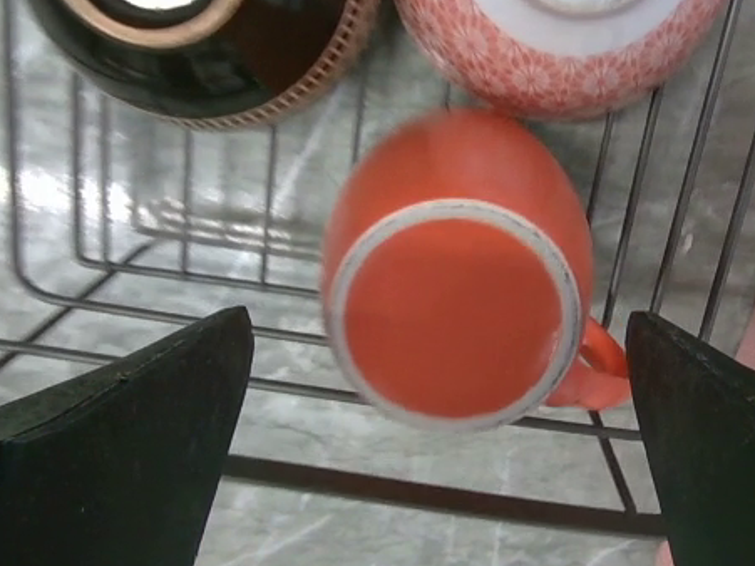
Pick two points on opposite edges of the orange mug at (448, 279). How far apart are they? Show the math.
Real size ≈ 6.5 cm
Edges: (324, 315), (590, 240)
Size in the image = √((590 - 324)² + (315 - 240)²) = 276 px
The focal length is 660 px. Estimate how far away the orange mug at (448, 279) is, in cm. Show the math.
Distance = focal length × real size / size in the image = 660 × 6.5 / 276 = 15.5 cm
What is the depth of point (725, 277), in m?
0.283
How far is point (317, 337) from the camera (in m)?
0.287
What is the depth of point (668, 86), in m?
0.258
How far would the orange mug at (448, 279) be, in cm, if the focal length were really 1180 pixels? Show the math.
Distance = focal length × real size / size in the image = 1180 × 6.5 / 276 = 27.8 cm
